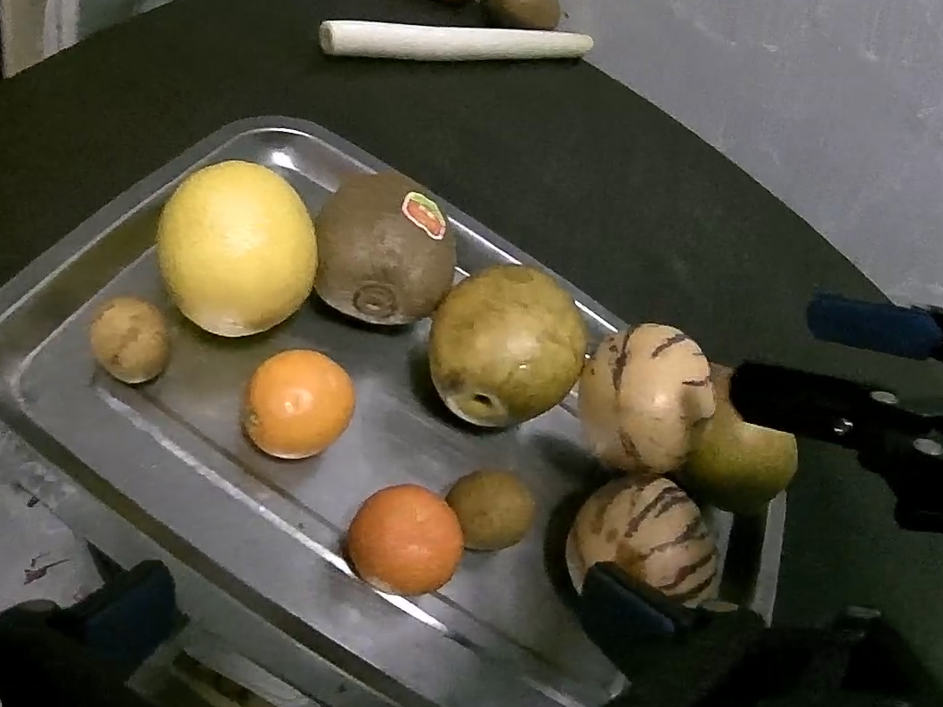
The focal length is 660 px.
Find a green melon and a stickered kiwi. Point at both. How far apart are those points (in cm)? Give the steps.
Green melon: at (507, 344), depth ~ 21.9 cm
Stickered kiwi: at (384, 246), depth ~ 23.2 cm
Gap across the image ~ 5.5 cm
Depth gap = 23.2 - 21.9 = 1.3 cm
Total distance = sqrt(gap across the image**2 + depth gap**2) = sqrt(5.5**2 + 1.3**2) = 5.7 cm
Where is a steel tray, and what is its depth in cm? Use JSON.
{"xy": [52, 406], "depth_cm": 21.1}
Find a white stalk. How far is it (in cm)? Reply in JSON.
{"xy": [453, 41], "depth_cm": 38.5}
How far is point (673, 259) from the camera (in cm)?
36.5
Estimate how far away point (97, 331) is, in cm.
20.7
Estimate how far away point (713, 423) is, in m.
0.237
